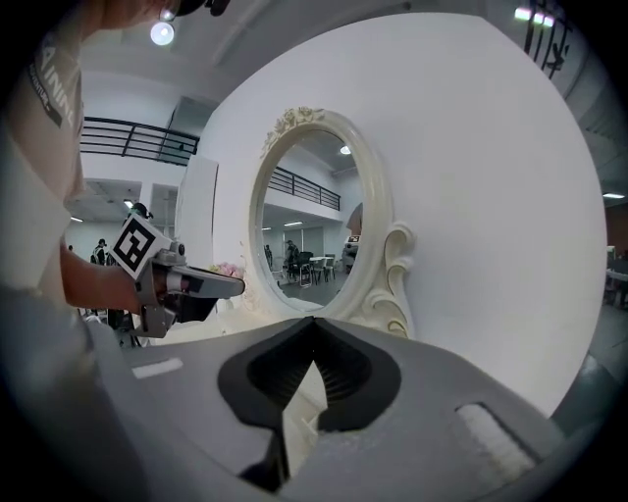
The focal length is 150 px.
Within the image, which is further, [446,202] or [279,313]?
[279,313]

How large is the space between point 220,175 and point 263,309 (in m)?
1.090

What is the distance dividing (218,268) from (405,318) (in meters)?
0.750

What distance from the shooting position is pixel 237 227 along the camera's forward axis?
2.287 feet

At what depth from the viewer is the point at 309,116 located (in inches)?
13.44

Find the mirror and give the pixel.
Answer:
(309, 216)

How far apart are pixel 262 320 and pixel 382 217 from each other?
56.5cm

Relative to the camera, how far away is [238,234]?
2.259 feet

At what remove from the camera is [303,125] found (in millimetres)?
368

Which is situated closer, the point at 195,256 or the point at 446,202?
the point at 446,202

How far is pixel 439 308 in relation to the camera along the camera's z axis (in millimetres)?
209

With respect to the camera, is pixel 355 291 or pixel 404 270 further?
pixel 355 291

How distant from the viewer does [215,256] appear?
105.0 centimetres

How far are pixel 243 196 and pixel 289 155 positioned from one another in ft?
1.052

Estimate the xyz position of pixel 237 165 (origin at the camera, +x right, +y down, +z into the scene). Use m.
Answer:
(-0.438, -0.479, 0.740)

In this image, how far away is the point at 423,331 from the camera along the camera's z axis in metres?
0.221

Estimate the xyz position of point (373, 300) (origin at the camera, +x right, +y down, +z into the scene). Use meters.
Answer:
(0.116, 0.102, 0.267)

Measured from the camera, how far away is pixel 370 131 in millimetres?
268
